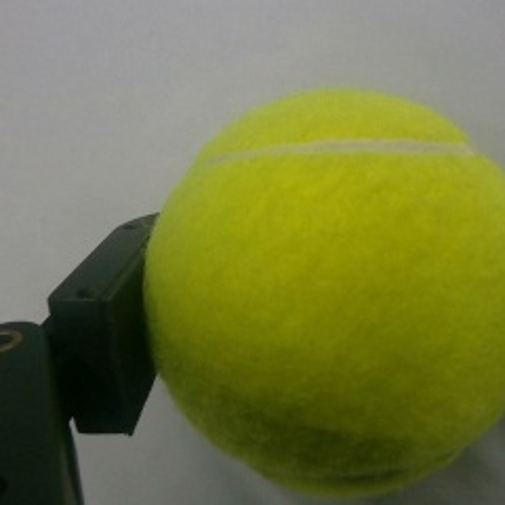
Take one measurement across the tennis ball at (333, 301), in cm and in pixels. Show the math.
Actual size ≈ 6.0 cm
Edge pixels: (203, 432), (478, 157)
Size in the image = √((478 − 203)² + (432 − 157)²) = 389 px
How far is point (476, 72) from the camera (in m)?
0.125
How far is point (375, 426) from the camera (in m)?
0.062
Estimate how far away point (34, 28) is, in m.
0.165
